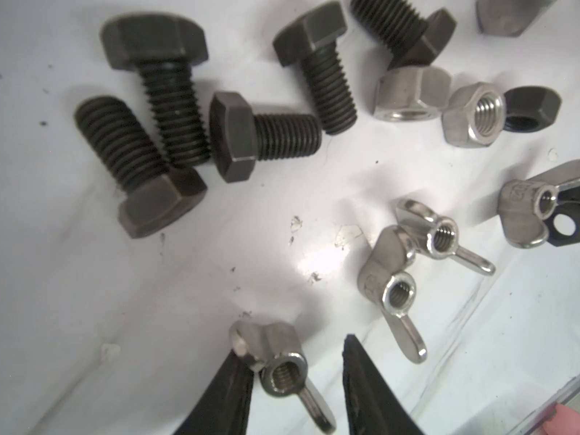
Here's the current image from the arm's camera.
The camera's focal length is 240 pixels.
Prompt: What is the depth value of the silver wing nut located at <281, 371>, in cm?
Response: 9.2

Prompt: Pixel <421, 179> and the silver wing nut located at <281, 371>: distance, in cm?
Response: 9.6

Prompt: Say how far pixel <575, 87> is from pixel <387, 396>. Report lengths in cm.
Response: 18.9

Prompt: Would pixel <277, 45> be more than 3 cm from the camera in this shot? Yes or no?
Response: Yes

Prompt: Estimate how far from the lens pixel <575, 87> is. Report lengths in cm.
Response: 13.1

